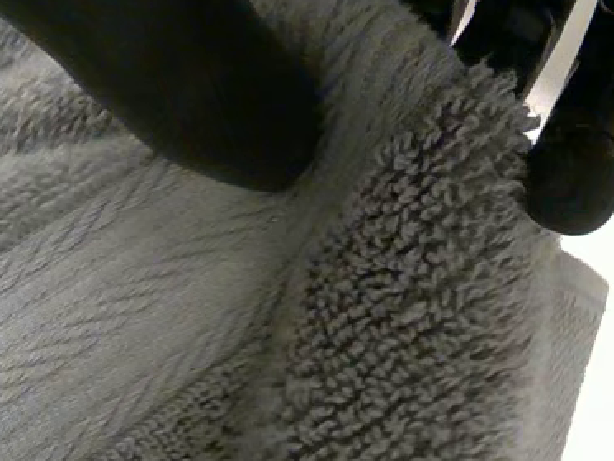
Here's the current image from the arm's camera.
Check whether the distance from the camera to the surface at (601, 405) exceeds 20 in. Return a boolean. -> False
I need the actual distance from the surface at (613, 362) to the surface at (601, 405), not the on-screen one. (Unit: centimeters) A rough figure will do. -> 4 cm.
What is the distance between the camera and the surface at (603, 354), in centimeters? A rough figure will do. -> 40 cm.
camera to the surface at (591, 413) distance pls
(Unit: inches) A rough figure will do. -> 15 in.
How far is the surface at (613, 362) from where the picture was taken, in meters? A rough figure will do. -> 0.40 m.
